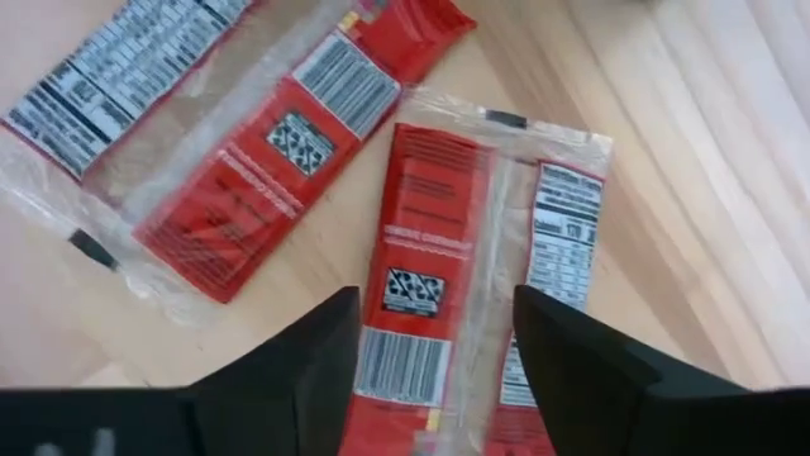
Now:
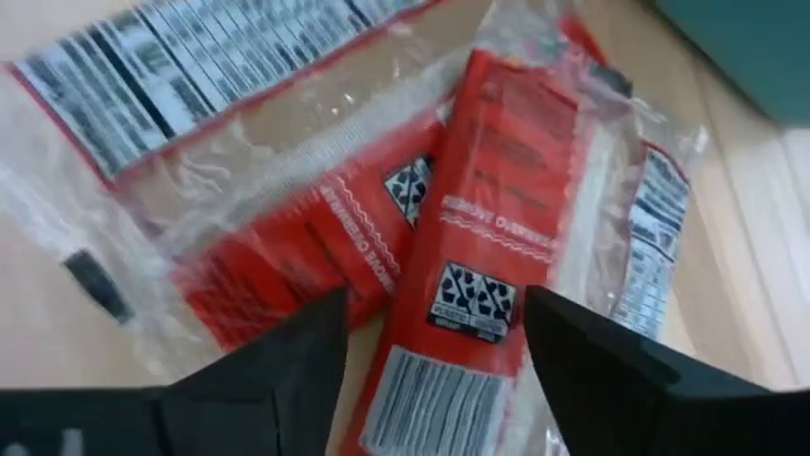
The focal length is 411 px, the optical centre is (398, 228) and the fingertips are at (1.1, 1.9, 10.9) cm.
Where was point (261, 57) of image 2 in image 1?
[156, 70]
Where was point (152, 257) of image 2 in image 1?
[120, 224]
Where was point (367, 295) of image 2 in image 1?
[272, 220]
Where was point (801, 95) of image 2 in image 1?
out of view
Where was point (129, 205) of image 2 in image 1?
[95, 193]
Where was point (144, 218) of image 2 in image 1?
[107, 199]
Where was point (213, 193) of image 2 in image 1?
[145, 173]
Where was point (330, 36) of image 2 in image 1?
[201, 40]
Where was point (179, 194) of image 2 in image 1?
[123, 179]
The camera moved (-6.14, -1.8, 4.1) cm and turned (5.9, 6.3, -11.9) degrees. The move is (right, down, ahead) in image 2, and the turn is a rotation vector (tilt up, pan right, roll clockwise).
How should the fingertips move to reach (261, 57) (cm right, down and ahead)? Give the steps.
Match in image 1: (156, 70)
Lens distortion: small
Without the rotation = (156, 70) rotated by (-5.9, -6.3, 11.9) degrees = (139, 56)
Shift in x = 139 - 261 = -122 px
Pixels from centre = 139 - 398 = -259 px
Depth = (focal length * move right - pixels from centre * move ahead) / shift = (411 * (-6.14) - (-259) * 4.1) / (-122) = (-2523.54 - (-1061.9)) / (-122) = -1461.64 / (-122) = 12.0 cm
Right of the camera = (x - centre x) * depth / focal length = (261 - 398) * 12.0 / 411 = -4.0 cm
Down from the camera = (y - centre y) * depth / focal length = (57 - 228) * 12.0 / 411 = -5.0 cm
Offset = (right, down, depth) - fingertips = (-4.0, -5.0, 12.0) - (1.1, 1.9, 10.9) = (-5.1, -6.9, 1.1) cm
Between the fingers? no
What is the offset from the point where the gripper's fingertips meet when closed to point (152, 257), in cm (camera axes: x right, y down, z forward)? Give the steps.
Match in image 1: (120, 224)
Lens distortion: small
Without the rotation = (120, 224) rotated by (-5.9, -6.3, 11.9) degrees = (53, 201)
Shift in x = 53 - 152 = -99 px
Pixels from centre = 53 - 398 = -345 px
Depth = (focal length * move right - pixels from centre * move ahead) / shift = (411 * (-6.14) - (-345) * 4.1) / (-99) = (-2523.54 - (-1414.5)) / (-99) = -1109.04 / (-99) = 11.2 cm
Right of the camera = (x - centre x) * depth / focal length = (152 - 398) * 11.2 / 411 = -6.7 cm
Down from the camera = (y - centre y) * depth / focal length = (257 - 228) * 11.2 / 411 = 0.8 cm
Offset = (right, down, depth) - fingertips = (-6.7, 0.8, 11.2) - (1.1, 1.9, 10.9) = (-7.8, -1.1, 0.3) cm
Between the fingers? no
